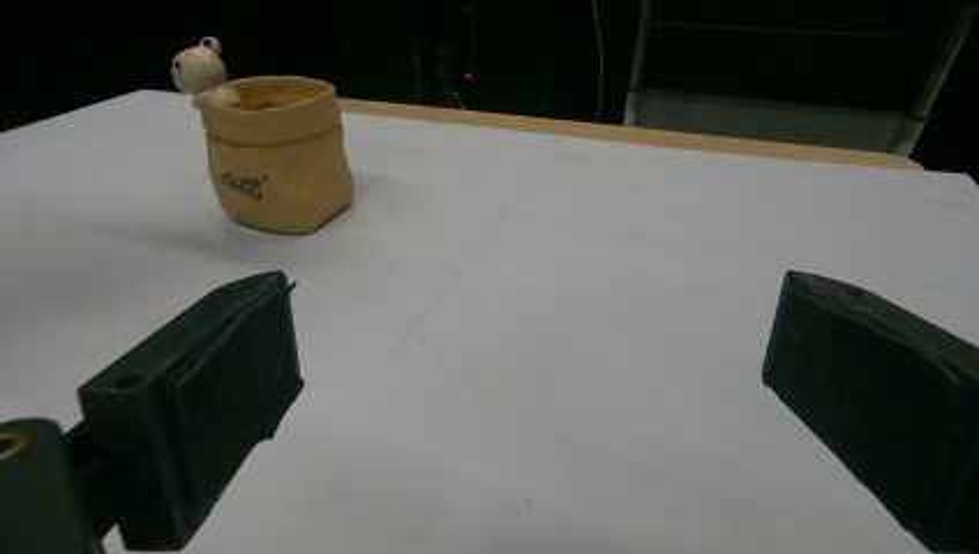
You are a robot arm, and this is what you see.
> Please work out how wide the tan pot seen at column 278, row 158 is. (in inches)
The tan pot seen at column 278, row 158: about 3.1 in.
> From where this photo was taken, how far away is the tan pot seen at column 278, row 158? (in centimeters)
Maybe 27.6 cm.
